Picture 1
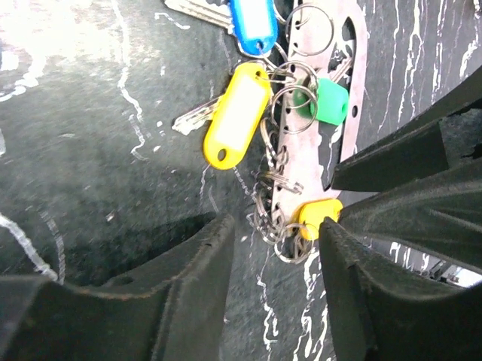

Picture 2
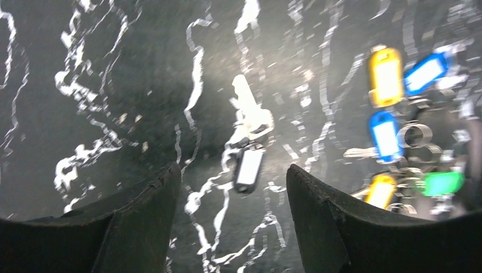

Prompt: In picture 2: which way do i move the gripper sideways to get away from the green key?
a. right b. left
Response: b

